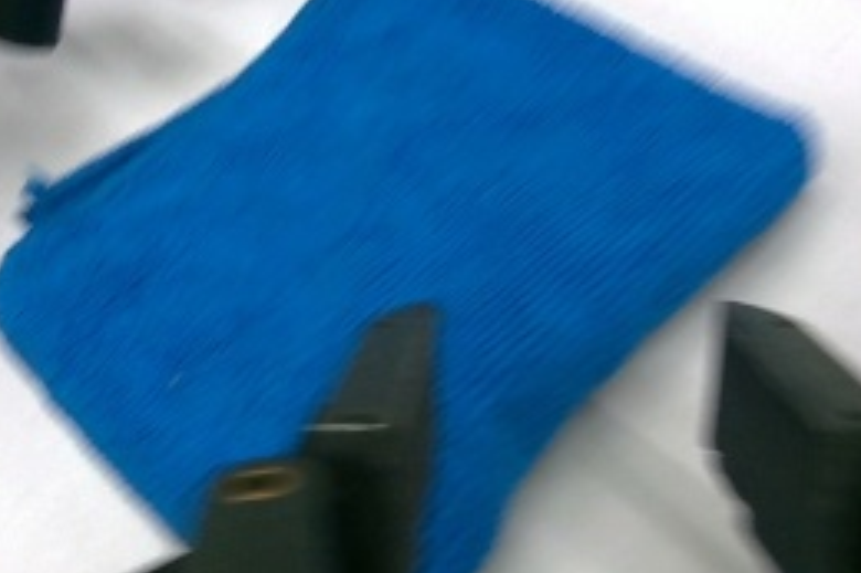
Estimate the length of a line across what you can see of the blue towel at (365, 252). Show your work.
Real span ~ 15.7 cm
Opposite edges: (147, 500), (572, 18)
Span in the image = sqrt((572 - 147)**2 + (500 - 18)**2) = 643 px
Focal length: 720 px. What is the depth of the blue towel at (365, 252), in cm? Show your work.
Distance = focal length * real span / span in the image = 720 * 15.7 / 643 = 17.6 cm
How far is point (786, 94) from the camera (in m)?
0.182
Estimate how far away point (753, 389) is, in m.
0.084
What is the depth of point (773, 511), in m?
0.081
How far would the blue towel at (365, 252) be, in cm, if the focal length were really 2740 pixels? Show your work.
Distance = focal length * real span / span in the image = 2740 * 15.7 / 643 = 66.9 cm
